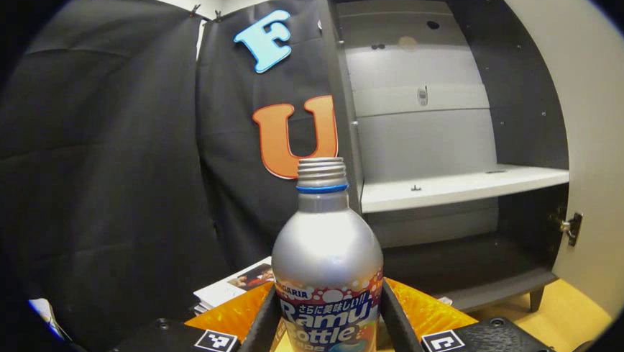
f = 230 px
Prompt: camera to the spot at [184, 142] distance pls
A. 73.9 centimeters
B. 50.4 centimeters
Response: A

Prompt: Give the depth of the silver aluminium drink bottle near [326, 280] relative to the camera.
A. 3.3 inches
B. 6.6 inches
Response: A

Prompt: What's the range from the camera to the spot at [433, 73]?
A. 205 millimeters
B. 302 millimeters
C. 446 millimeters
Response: C

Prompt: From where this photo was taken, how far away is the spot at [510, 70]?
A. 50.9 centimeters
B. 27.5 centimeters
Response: B

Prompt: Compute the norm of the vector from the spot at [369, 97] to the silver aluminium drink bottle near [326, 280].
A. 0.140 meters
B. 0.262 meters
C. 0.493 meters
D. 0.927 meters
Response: C

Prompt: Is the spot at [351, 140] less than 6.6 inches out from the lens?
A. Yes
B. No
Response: B

